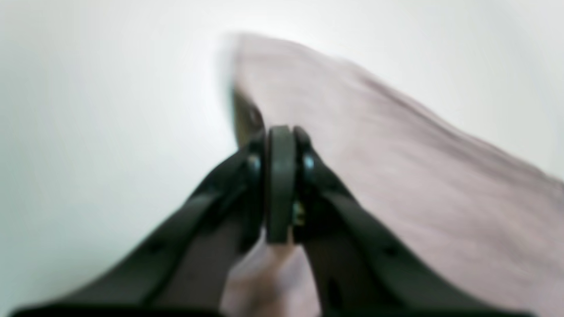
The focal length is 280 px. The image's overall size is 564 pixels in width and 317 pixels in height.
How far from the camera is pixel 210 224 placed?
2.84 inches

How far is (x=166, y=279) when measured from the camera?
53 millimetres

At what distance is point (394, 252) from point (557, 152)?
0.204 m

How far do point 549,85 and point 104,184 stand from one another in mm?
282

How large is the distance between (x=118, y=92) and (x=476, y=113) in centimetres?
20.9

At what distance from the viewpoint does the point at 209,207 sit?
7.6cm

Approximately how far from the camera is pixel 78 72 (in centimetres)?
13.4

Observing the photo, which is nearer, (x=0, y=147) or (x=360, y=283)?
(x=360, y=283)

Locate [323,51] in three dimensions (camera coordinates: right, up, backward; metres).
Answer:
(0.024, 0.062, -0.162)

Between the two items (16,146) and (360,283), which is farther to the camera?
(16,146)

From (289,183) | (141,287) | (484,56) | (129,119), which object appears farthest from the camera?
(484,56)

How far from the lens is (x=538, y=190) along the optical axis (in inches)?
7.33

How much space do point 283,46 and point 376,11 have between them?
0.064m

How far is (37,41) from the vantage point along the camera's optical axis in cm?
13.2

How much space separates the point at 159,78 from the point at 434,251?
18.3 cm

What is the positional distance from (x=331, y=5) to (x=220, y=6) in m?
0.065

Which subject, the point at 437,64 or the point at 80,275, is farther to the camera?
the point at 437,64

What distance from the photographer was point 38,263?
12.1 centimetres

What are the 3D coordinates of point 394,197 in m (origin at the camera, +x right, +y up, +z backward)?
(0.064, -0.023, -0.161)

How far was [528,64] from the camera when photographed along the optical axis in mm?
191

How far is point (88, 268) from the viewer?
0.125 metres

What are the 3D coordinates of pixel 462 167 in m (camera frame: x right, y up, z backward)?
(0.113, -0.006, -0.178)

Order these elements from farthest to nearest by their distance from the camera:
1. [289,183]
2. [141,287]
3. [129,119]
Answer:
1. [129,119]
2. [289,183]
3. [141,287]
